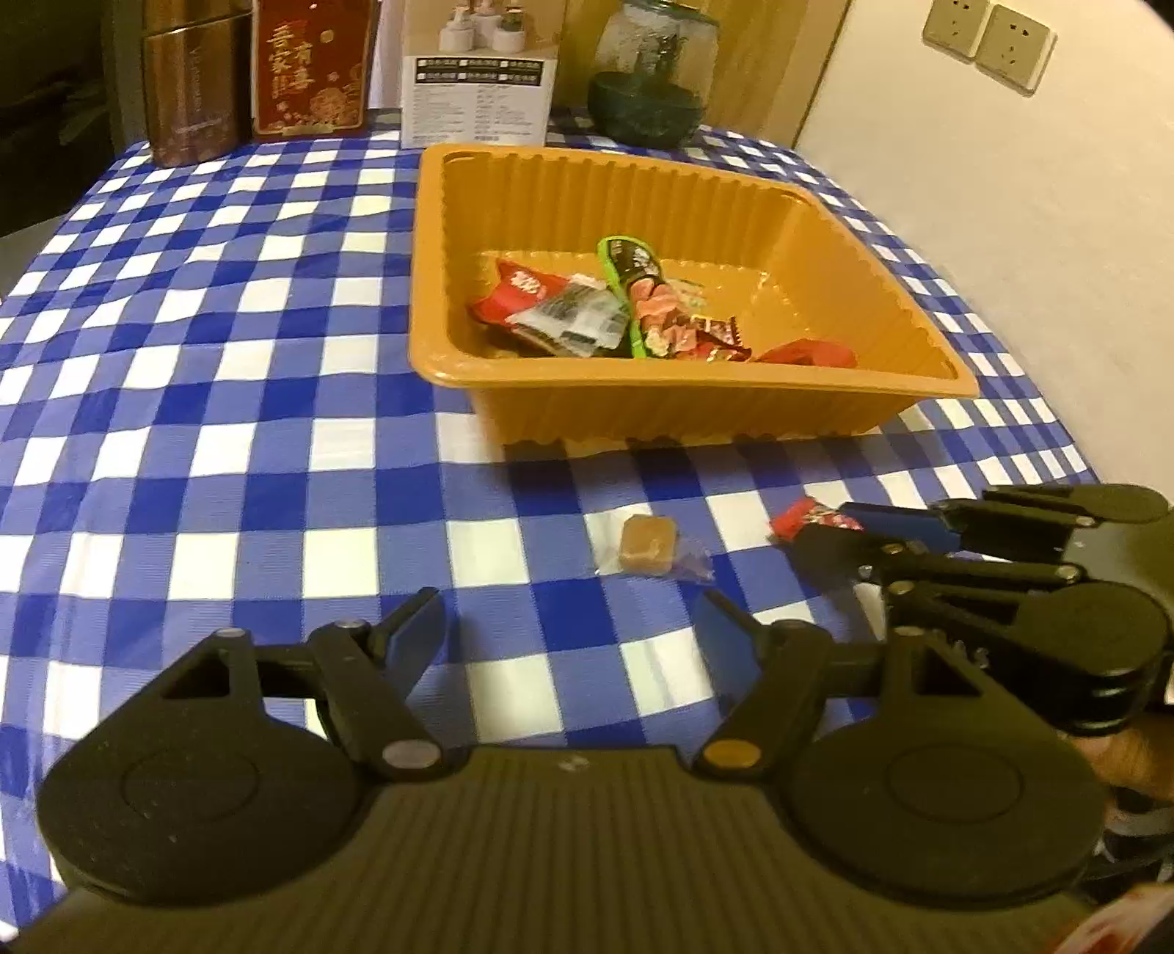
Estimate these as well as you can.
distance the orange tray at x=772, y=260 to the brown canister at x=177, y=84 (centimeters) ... 52
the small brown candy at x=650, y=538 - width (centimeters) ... 2
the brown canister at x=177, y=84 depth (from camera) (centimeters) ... 29
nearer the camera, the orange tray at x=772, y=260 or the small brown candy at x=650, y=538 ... small brown candy
